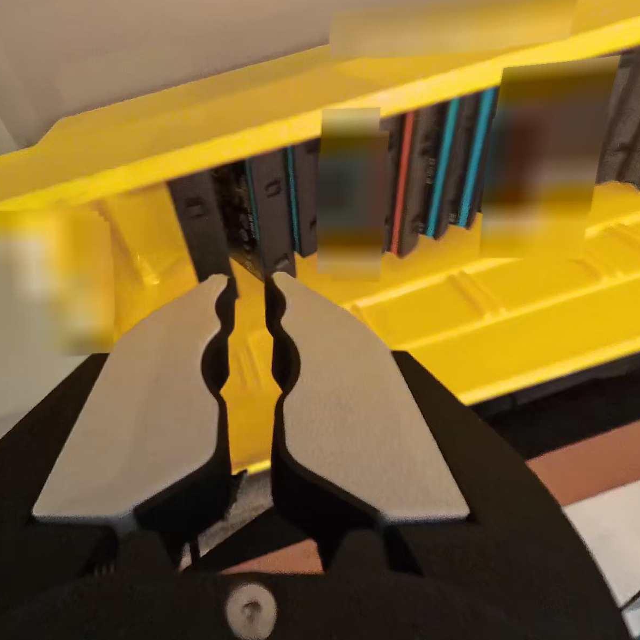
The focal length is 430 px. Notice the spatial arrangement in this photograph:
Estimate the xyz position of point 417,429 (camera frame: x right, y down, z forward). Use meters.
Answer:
(0.016, 0.019, 0.081)

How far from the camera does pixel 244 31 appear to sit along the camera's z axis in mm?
148

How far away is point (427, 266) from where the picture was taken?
0.19 metres

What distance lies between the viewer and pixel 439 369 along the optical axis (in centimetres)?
15.8

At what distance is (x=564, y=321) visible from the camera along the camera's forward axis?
0.557ft

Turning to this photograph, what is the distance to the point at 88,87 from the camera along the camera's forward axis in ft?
0.46

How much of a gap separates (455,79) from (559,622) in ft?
0.27

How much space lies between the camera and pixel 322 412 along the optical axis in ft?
0.27

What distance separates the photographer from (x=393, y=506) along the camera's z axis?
0.07 meters

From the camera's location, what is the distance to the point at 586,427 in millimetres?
332

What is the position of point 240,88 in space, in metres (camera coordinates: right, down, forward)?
(-0.026, -0.071, 0.127)

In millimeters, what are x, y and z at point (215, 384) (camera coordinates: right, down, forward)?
(-26, 15, 99)

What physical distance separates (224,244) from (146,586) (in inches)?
4.30

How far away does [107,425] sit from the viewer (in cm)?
7.3
